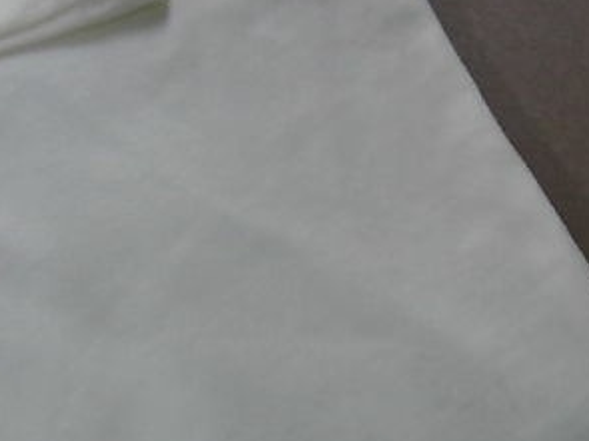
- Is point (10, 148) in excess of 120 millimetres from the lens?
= Yes
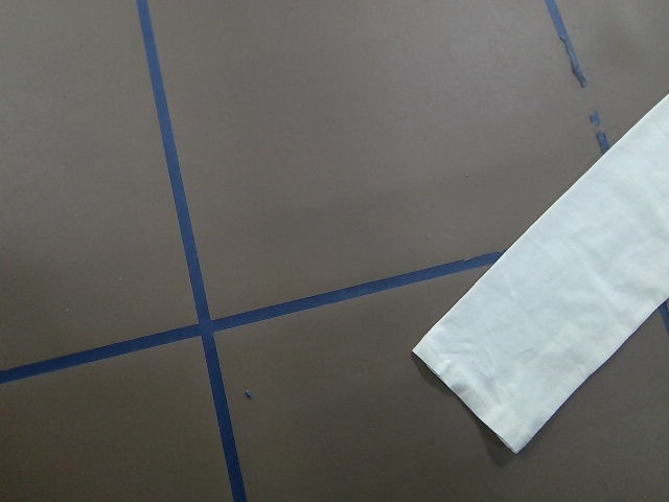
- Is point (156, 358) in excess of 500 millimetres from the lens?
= No
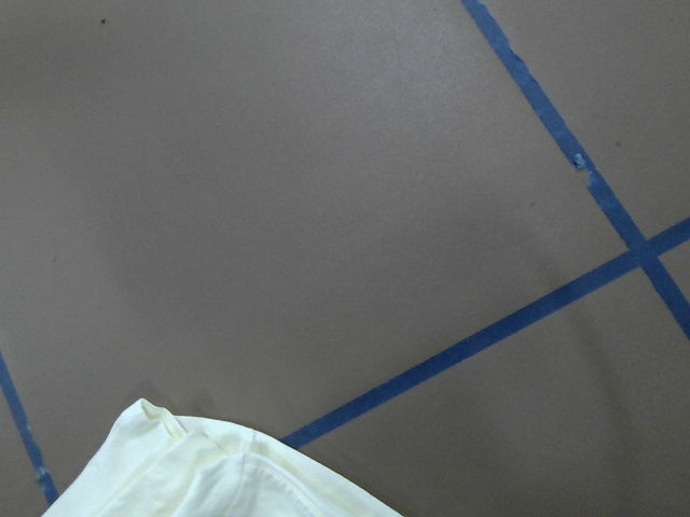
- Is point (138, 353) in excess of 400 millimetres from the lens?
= No
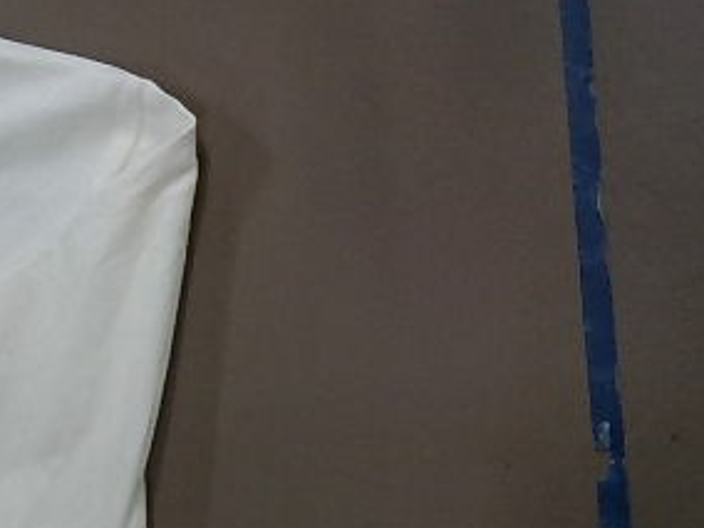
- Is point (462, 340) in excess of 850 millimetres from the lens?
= No
